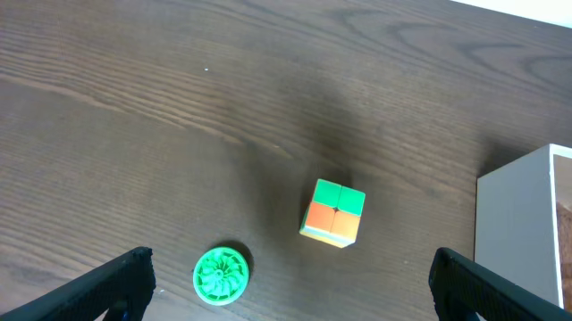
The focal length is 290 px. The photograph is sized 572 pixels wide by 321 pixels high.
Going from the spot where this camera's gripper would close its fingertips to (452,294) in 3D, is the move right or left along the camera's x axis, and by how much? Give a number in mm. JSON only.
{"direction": "right", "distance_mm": 50}

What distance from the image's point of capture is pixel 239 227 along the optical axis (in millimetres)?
313

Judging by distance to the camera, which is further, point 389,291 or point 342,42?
point 342,42

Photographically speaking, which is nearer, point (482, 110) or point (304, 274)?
point (304, 274)

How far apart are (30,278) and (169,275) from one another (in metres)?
0.132

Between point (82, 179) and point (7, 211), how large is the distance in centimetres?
7.6

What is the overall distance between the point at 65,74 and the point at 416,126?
1.507ft

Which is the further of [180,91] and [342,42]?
[342,42]

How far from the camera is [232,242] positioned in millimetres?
306

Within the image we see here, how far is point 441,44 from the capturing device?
17.02 inches

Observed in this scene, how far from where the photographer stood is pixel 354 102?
15.10 inches

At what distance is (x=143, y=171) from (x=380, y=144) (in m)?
0.284

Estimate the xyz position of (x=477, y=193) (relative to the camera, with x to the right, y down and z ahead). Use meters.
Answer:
(0.225, 0.040, 0.343)

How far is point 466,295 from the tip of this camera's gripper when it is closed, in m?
0.053

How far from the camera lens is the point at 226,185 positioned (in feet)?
1.082

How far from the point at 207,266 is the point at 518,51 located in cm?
52.9

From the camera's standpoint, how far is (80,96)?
36.1 cm

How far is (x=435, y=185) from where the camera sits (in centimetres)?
34.6

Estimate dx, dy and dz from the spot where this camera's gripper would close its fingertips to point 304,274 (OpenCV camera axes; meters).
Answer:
(0.017, 0.084, 0.204)

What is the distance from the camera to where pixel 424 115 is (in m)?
0.383

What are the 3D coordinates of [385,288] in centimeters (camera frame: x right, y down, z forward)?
(10.1, 13.3, 29.9)

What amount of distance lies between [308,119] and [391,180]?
0.126 m

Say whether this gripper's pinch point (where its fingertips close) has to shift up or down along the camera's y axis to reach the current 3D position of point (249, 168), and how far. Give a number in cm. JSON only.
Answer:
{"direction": "up", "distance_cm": 2.4}

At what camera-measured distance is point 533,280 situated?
0.781 feet

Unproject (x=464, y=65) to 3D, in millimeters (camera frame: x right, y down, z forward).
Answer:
(256, -139, 419)
